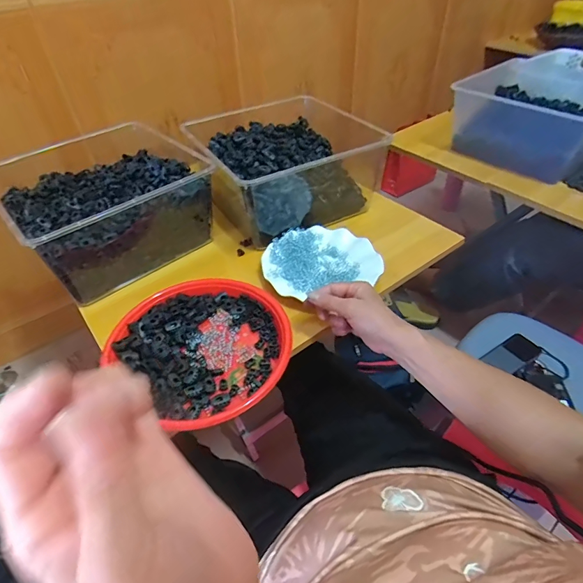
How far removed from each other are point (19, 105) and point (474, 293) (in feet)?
3.834

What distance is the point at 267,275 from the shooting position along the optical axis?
2.018 feet

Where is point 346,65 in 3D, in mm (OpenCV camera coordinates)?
(185, -762, 1327)

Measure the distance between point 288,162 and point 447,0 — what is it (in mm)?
1131

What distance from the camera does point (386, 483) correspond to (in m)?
0.395

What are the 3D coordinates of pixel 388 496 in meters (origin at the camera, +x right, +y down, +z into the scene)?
(0.093, 0.195, 0.375)

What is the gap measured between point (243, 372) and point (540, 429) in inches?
12.97

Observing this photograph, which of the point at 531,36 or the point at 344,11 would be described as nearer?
the point at 344,11

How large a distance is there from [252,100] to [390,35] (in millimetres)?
603

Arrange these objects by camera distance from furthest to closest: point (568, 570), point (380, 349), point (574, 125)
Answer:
1. point (574, 125)
2. point (380, 349)
3. point (568, 570)

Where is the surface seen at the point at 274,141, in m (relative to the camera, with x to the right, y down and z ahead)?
(-0.033, -0.285, 0.749)

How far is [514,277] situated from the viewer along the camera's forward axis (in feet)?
3.005

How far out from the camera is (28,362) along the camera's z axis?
3.945 feet

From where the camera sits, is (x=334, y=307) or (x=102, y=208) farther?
(x=102, y=208)

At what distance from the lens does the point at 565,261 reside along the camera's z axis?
811 mm

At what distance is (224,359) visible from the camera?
1.697ft

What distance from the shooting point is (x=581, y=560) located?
0.252m

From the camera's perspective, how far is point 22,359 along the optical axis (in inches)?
47.03

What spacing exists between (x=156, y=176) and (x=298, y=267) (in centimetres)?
29.2

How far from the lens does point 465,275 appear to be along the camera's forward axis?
102.4 centimetres

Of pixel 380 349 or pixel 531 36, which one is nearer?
pixel 380 349

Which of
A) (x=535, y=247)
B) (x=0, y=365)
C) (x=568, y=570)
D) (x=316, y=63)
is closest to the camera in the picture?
(x=568, y=570)

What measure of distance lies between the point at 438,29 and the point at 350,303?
1.401 meters
